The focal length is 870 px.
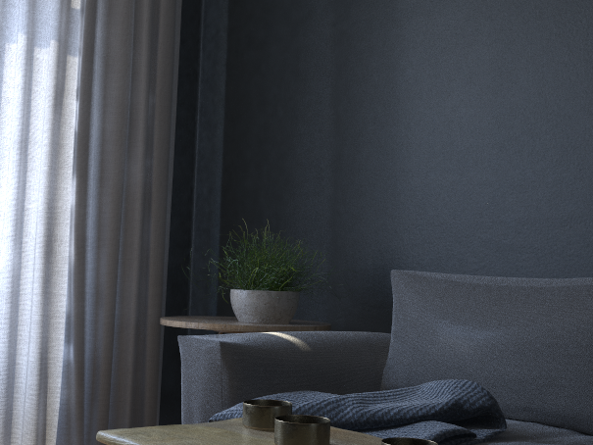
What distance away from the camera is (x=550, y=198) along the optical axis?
265cm

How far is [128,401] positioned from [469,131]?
1665mm

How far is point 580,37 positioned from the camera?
261 cm

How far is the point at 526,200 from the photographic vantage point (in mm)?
2710

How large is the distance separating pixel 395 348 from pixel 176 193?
1.60 m

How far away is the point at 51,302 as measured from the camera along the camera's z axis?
320 centimetres

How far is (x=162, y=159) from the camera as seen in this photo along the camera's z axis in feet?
11.7

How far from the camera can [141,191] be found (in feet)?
11.3

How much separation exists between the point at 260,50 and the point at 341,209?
86cm

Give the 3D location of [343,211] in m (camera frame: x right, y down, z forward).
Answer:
(0.17, -0.04, 3.26)

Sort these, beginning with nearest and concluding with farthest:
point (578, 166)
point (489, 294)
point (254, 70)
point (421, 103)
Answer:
point (489, 294) < point (578, 166) < point (421, 103) < point (254, 70)

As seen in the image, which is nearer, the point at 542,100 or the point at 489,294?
the point at 489,294

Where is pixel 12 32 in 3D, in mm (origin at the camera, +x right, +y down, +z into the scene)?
(-1038, -692, 3094)

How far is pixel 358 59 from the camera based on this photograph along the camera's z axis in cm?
325

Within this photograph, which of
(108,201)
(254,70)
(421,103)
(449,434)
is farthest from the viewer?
(254,70)

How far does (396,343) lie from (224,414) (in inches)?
26.0

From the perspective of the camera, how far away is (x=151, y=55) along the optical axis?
3519mm

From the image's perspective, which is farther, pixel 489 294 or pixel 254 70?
pixel 254 70

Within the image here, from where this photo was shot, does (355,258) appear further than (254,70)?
No

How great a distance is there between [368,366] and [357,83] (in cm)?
113

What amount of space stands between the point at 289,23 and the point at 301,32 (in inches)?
3.6

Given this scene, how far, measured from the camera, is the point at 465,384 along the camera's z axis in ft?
6.71

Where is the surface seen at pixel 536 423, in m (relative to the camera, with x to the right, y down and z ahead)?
(0.60, 0.50, 2.23)
